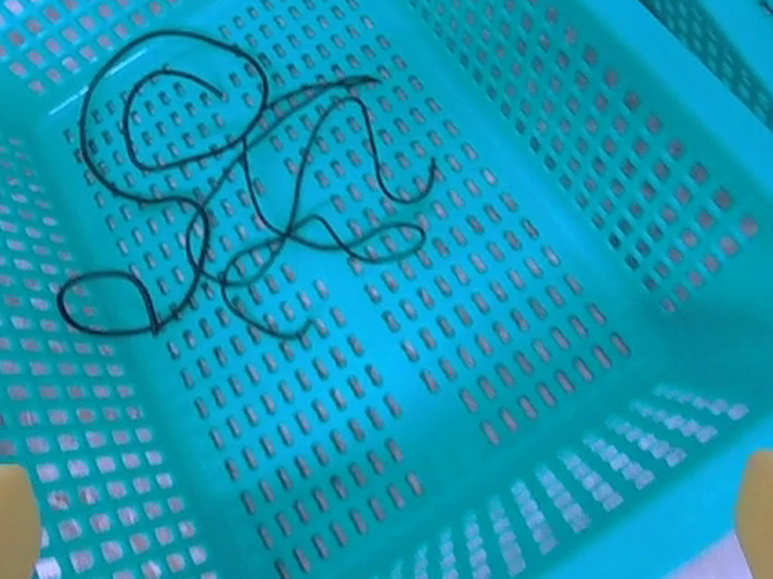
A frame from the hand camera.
Query: How far is it, along the gripper's heading, from the fingertips to the teal basket at (512, 421), in cm? No need to be exact. Leave out the unit.
Result: 15
Query: Do I correct left or right to get aligned with the teal basket at (512, 421)?
Result: right
